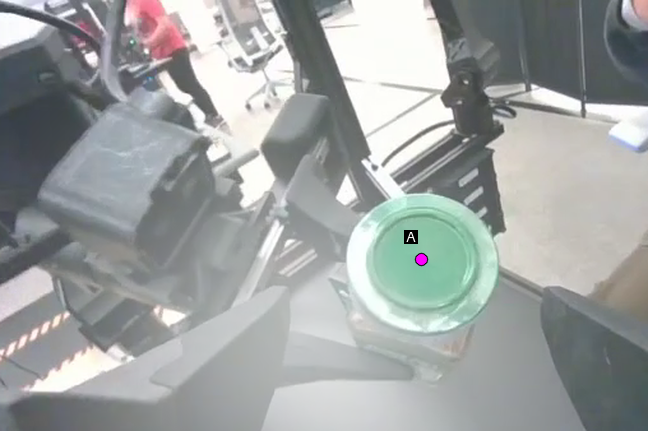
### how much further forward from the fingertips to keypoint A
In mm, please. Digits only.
12

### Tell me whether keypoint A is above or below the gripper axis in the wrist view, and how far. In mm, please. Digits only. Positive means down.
-7

